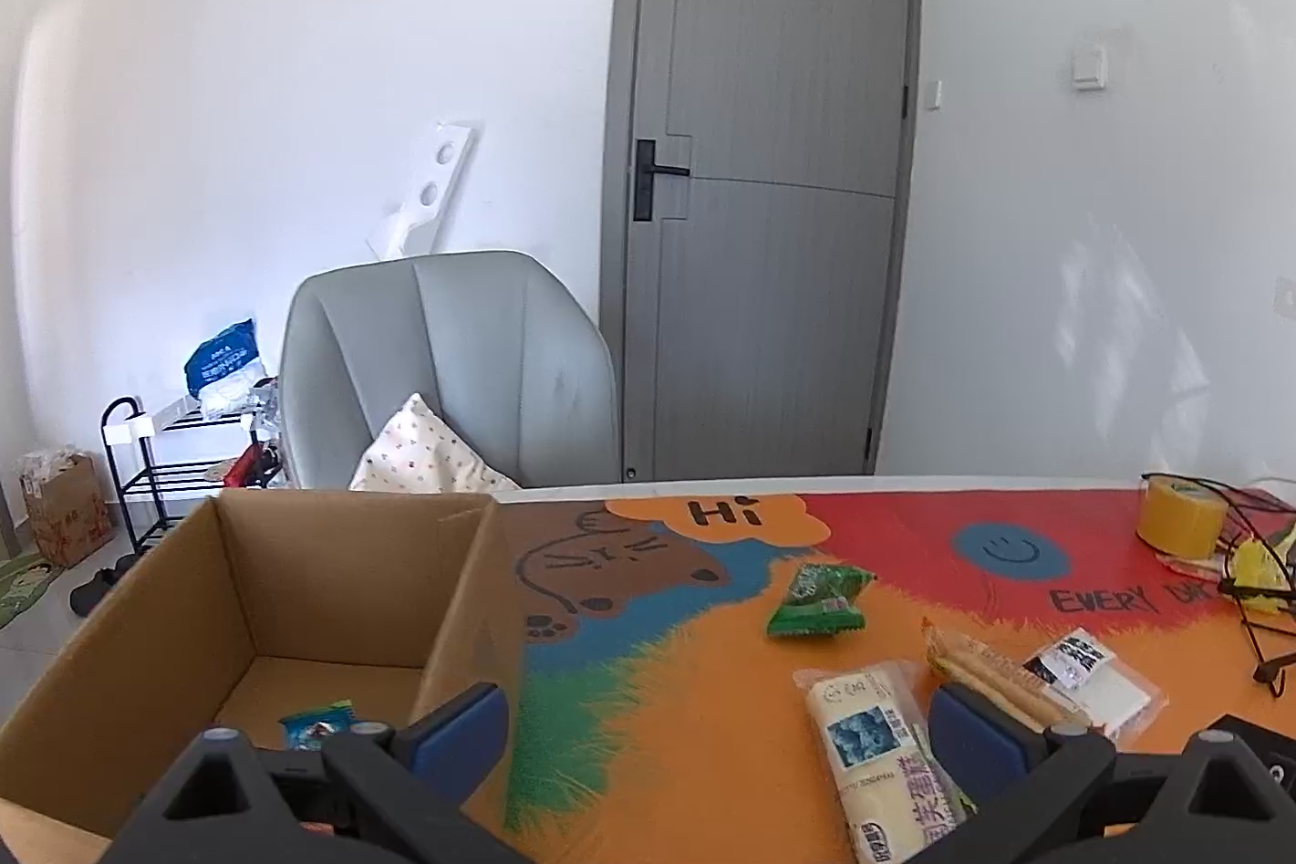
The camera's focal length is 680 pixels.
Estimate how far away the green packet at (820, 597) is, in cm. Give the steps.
Real size ≈ 4.0 cm
Endpoints: (820, 563), (820, 635)
Apparent size = 635 − 563 = 72 px
Distance = focal length × real size / apparent size = 680 × 4.0 / 72 = 37.8 cm
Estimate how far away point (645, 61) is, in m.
1.48
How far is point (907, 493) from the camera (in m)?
0.56
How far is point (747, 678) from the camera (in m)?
0.34
